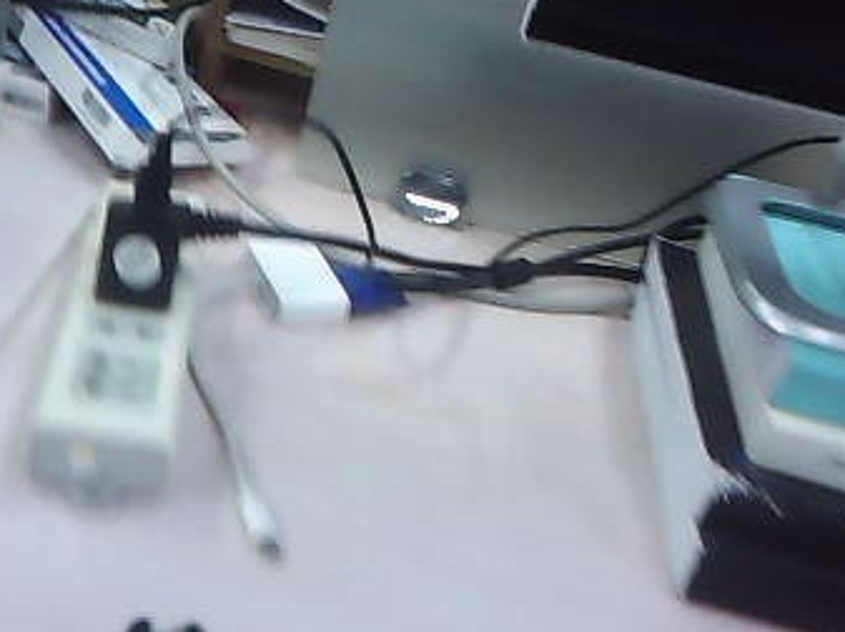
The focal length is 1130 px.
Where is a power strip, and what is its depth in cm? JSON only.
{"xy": [109, 407], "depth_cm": 44.6}
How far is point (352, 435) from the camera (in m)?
0.514
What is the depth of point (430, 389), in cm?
55.5
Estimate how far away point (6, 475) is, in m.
0.455
